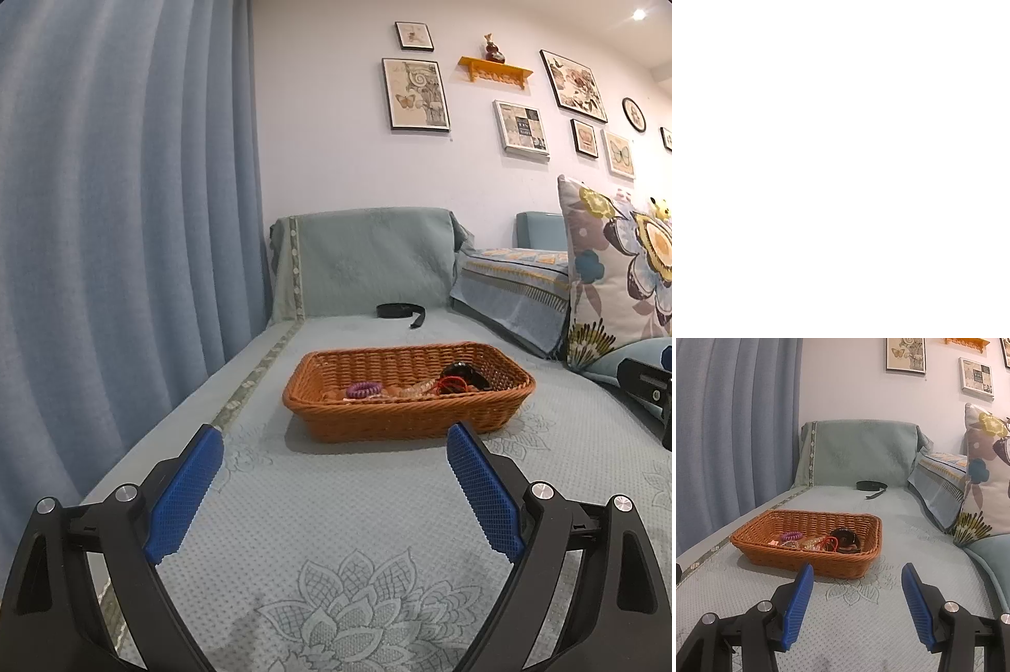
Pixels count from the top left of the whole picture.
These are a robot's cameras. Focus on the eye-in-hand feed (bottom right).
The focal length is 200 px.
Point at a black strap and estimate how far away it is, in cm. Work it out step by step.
Location: (872, 486)
Endpoints: (858, 490), (885, 490)
Span in pixels = 885 - 858 = 27 px
Real span: about 15.6 cm
Distance = focal length * real span / span in pixels = 200 * 15.6 / 27 = 115.6 cm
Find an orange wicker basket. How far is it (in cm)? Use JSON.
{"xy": [782, 549], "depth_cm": 30.7}
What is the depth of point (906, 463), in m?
1.206
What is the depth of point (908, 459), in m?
1.203
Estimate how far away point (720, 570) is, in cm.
33.4
